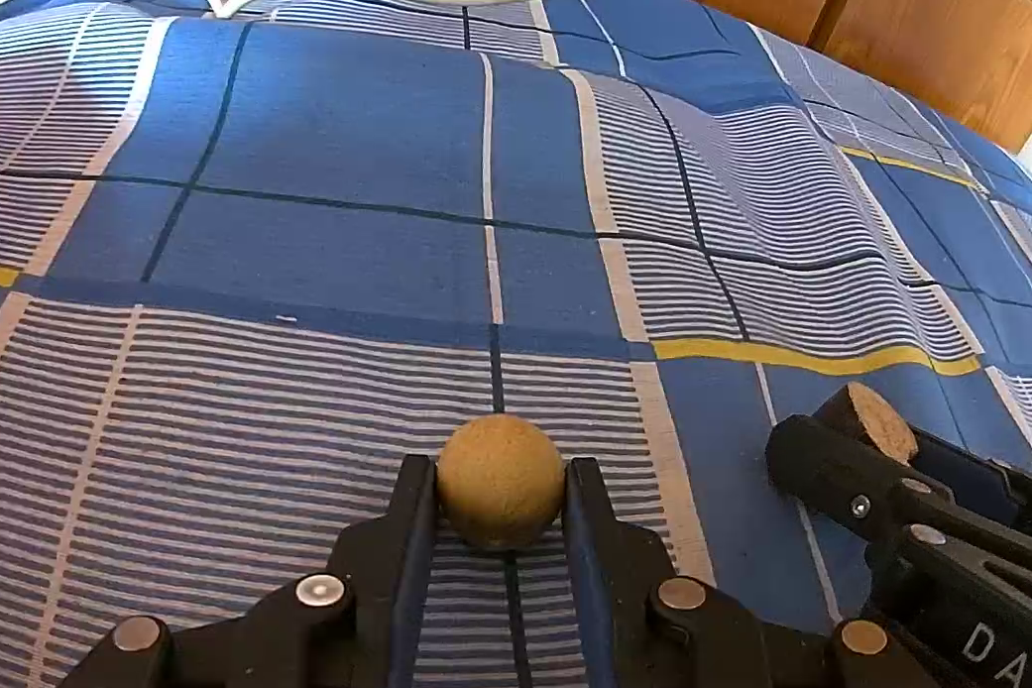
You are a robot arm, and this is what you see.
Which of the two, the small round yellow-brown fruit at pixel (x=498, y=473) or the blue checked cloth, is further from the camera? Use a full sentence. Of the pair the small round yellow-brown fruit at pixel (x=498, y=473) and the blue checked cloth, the one farther out is the blue checked cloth.
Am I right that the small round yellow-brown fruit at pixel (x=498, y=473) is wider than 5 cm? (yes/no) no
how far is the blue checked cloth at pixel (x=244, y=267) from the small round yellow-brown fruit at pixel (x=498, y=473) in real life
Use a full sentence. Measured point to point, the small round yellow-brown fruit at pixel (x=498, y=473) and the blue checked cloth at pixel (x=244, y=267) are 9.3 cm apart.
